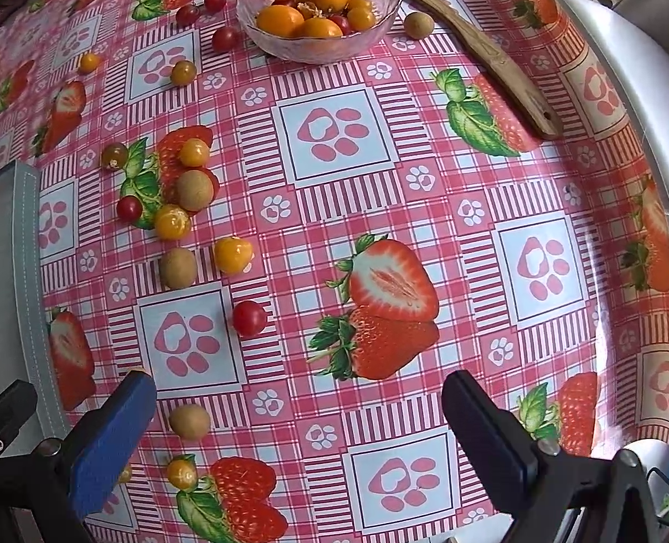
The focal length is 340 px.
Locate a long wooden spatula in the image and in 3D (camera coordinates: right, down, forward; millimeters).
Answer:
(478, 44), at (127, -190, 223)

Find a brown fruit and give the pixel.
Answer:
(190, 421)

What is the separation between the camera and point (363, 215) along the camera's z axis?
21.7 cm

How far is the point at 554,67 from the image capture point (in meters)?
0.219

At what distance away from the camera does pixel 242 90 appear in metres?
0.230

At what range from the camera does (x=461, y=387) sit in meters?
0.096

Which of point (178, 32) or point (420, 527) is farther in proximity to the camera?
point (178, 32)

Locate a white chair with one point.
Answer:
(648, 82)

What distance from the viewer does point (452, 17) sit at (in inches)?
8.92

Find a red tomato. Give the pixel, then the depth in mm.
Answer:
(250,317), 194 mm

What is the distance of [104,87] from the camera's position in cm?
23.8

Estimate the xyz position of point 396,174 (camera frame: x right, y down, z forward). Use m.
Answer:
(0.042, -0.064, 0.219)

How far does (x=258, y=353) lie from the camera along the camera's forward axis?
208mm

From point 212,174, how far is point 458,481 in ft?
0.910

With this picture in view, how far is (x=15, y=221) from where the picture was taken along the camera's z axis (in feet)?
0.617

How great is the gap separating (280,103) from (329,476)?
26.5 centimetres

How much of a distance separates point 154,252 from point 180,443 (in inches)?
5.48

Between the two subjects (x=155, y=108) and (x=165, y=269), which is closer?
(x=165, y=269)

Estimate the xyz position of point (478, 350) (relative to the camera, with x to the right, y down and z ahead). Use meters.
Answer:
(0.095, 0.051, 0.206)

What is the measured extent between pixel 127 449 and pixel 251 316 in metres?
0.122
